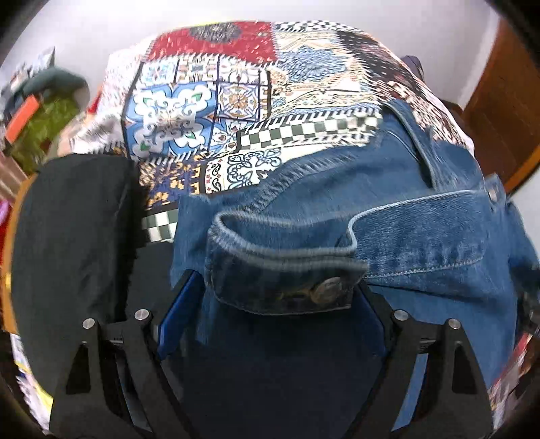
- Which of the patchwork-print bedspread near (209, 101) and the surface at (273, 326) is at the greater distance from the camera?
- The patchwork-print bedspread near (209, 101).
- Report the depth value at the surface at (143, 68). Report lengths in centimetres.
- 22.2cm.
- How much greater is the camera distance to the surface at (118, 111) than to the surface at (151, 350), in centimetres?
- 14.8cm.
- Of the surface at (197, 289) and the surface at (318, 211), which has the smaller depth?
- The surface at (197, 289).
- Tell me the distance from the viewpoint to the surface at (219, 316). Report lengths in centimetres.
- 11.2cm.
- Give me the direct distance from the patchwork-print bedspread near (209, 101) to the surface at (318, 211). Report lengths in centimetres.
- 23.2cm.
